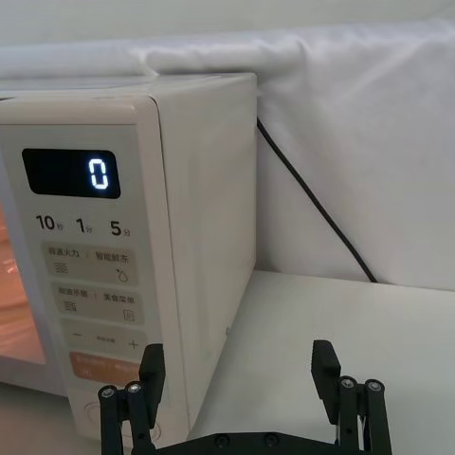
The display — depth (centimetres)?
=> Around 18.6 centimetres
need width of the display
Give it in centimetres.
=> Around 2.4 centimetres
